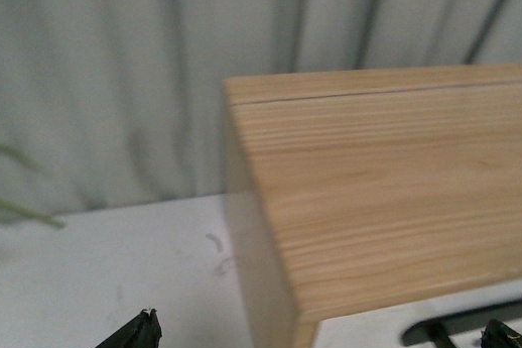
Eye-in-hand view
To aim the arm at the handle at pixel (435, 330), jog it 0.092 m right and 0.114 m down.
The approach depth from the fingertips to the handle at pixel (435, 330) is about 0.113 m.
